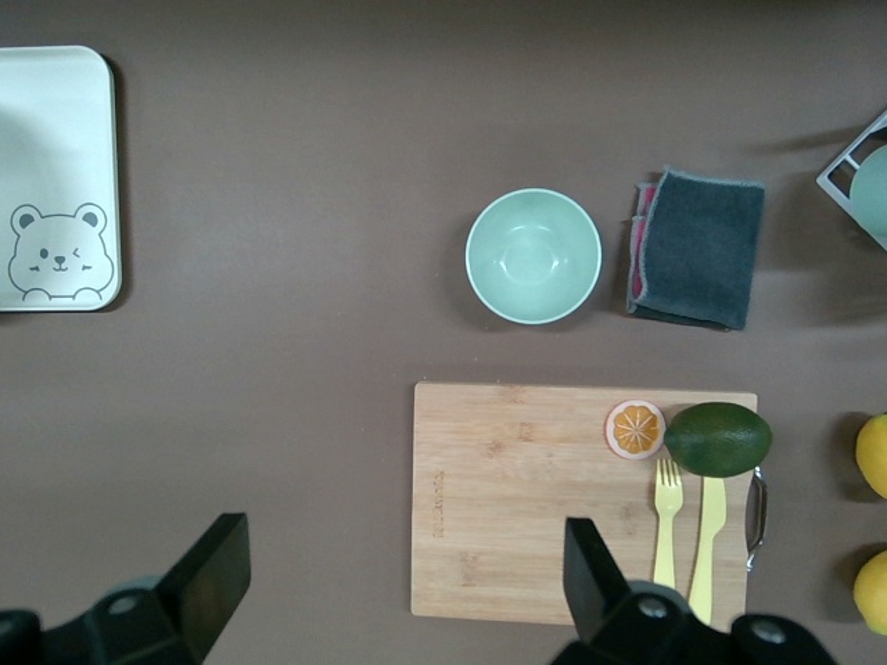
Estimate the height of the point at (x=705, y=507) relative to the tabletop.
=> Measured up from the tabletop, the point at (x=705, y=507) is at 1.7 cm.
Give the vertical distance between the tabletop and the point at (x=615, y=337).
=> Measured up from the tabletop, the point at (x=615, y=337) is at 0.0 cm.
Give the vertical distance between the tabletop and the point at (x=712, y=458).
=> Measured up from the tabletop, the point at (x=712, y=458) is at 7.1 cm.
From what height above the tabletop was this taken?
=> The camera is 53.5 cm above the tabletop.
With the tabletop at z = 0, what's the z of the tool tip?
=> The tool tip's height over the tabletop is 37.6 cm.
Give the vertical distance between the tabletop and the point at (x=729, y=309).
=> The point at (x=729, y=309) is 2.2 cm above the tabletop.
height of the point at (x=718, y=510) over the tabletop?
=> The point at (x=718, y=510) is 1.7 cm above the tabletop.
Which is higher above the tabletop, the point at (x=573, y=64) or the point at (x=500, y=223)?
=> The one that's higher is the point at (x=500, y=223).
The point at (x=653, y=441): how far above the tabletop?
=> Relative to the tabletop, the height of the point at (x=653, y=441) is 1.8 cm.
